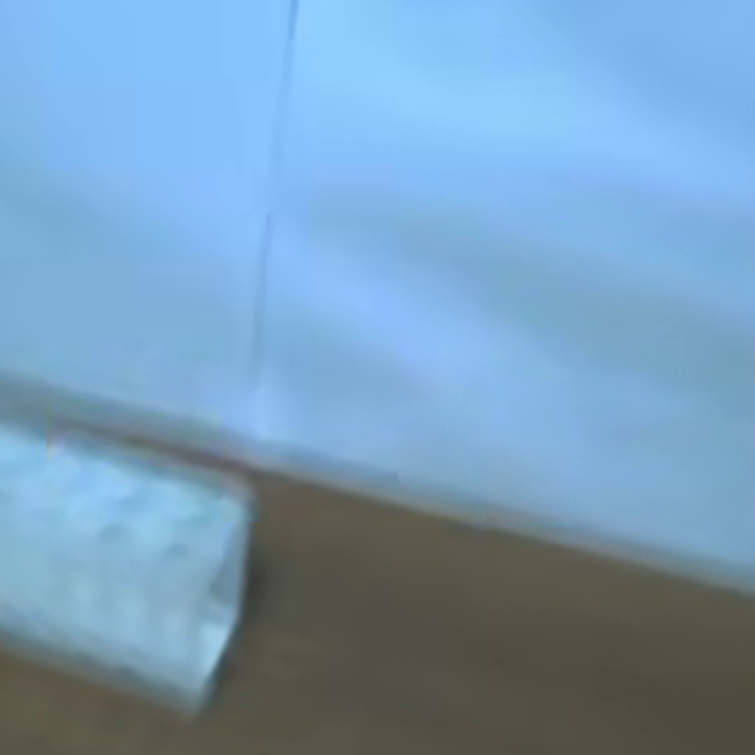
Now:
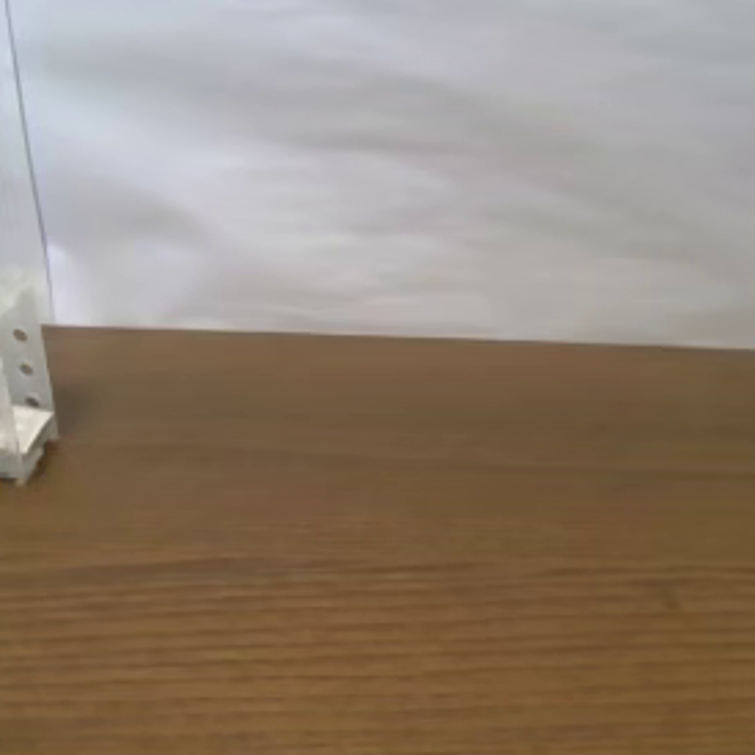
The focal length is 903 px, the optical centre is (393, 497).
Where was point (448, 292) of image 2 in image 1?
[676, 524]
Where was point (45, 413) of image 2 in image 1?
[228, 627]
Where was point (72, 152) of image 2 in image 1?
[308, 306]
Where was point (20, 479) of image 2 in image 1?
[192, 712]
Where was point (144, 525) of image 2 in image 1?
out of view
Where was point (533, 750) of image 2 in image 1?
out of view
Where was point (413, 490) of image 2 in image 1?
out of view
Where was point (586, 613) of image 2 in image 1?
out of view
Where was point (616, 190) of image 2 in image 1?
out of view
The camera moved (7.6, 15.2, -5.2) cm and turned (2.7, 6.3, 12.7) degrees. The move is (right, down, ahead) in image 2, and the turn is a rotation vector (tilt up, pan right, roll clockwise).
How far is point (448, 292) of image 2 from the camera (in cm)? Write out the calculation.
Match in image 1: (676, 524)
Lens distortion: small
Without the rotation = (676, 524) rotated by (-2.7, -6.3, -12.7) degrees = (575, 515)
Parallax in y = 515 − 292 = 223 px
Pixels from centre = 515 − 497 = 18 px
Depth = (focal length × move down − pixels from centre × move ahead) ÷ parallax = (903 × 15.2 − 18 × (-5.2)) ÷ 223 = (13725.6 − (-93.6)) ÷ 223 = 13819.2 ÷ 223 = 62.0 cm
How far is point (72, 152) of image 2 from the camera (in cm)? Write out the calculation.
Match in image 1: (308, 306)
Lens distortion: small
Without the rotation = (308, 306) rotated by (-2.7, -6.3, -12.7) degrees = (172, 381)
Parallax in y = 381 − 152 = 229 px
Pixels from centre = 381 − 497 = -116 px
Depth = (focal length × move down − pixels from centre × move ahead) ÷ parallax = (903 × 15.2 − (-116) × (-5.2)) ÷ 229 = (13725.6 − 603.2) ÷ 229 = 13122.4 ÷ 229 = 57.3 cm
